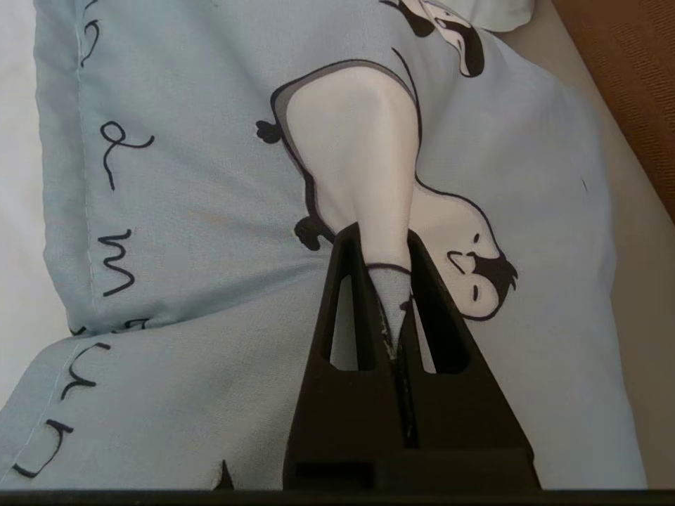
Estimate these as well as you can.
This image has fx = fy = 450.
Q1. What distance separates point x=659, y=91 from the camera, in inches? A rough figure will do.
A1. Estimated at 14 in.

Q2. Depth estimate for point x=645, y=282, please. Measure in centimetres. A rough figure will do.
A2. 35 cm or so.

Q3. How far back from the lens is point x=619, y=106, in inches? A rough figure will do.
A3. Somewhere near 15 in.

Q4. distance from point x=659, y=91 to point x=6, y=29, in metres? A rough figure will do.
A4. approx 0.58 m

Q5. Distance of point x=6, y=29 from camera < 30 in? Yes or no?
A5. Yes.

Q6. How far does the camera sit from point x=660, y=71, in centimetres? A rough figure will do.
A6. Depth: 35 cm.

